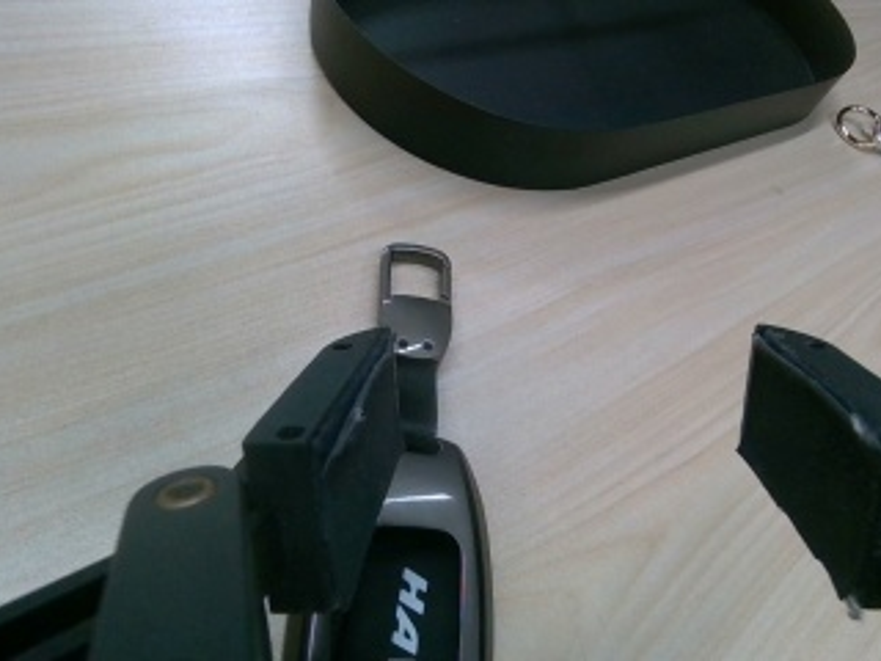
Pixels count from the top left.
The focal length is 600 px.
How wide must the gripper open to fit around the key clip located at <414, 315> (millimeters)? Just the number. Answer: 20
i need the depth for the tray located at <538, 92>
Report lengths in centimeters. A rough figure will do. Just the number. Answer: 25
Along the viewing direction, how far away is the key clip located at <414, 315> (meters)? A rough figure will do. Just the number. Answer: 0.17
